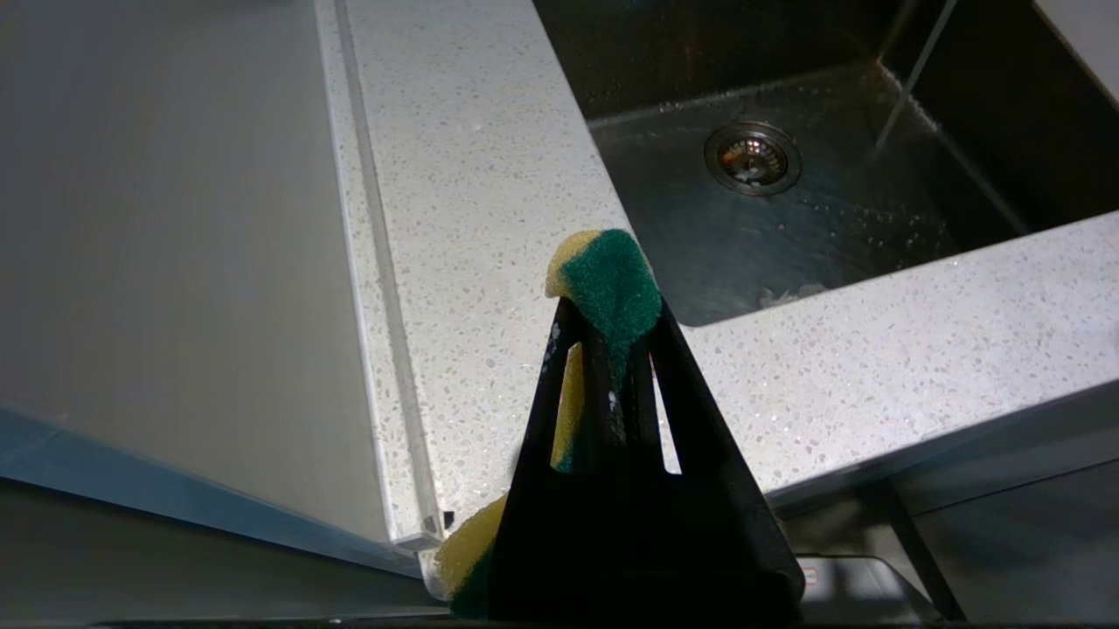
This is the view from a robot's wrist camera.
How much is the width of the drain? Tell me briefly. Close to 0.120 m.
How far is the drain from where the picture was taken? Tell me briefly. I'd estimate 0.712 m.
